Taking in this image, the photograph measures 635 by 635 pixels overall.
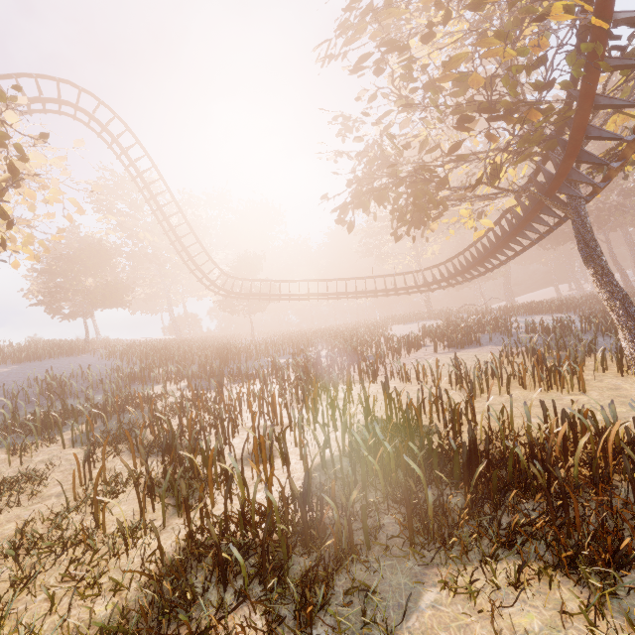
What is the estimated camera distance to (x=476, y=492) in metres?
5.50

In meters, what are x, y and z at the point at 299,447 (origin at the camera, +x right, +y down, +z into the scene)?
(-0.43, 3.06, 7.45)

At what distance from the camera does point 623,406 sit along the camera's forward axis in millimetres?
8219

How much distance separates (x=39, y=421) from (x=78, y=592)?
9503 millimetres

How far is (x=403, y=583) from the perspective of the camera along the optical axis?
4074mm

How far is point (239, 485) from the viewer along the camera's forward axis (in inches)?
230

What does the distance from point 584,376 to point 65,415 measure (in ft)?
62.9

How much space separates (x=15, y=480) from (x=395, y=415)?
9767 millimetres

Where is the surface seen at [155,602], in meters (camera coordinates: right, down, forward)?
(-2.08, 3.65, 4.06)

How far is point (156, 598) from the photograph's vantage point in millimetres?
4117

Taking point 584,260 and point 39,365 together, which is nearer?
point 584,260

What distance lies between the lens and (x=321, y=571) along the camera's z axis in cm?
409

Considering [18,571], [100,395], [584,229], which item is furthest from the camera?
[100,395]

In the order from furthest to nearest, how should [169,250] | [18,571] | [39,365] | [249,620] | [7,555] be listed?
[169,250] → [39,365] → [7,555] → [18,571] → [249,620]

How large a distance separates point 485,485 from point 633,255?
65049 mm

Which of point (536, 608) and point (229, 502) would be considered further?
point (229, 502)

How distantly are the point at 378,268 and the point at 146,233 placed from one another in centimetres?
5159

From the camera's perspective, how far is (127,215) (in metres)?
40.3

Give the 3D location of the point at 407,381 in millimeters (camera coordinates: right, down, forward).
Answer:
(3582, 2553, 12664)

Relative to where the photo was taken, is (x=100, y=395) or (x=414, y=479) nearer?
(x=414, y=479)

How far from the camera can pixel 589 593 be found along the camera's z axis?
3.58 metres

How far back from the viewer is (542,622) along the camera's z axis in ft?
11.4

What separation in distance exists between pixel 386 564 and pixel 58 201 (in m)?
14.6
